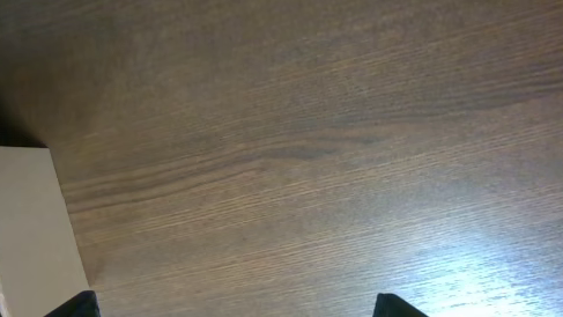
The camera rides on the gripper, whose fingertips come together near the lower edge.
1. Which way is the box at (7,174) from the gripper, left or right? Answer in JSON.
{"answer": "left"}
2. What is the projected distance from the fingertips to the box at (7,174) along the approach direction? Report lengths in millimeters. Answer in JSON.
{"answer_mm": 185}
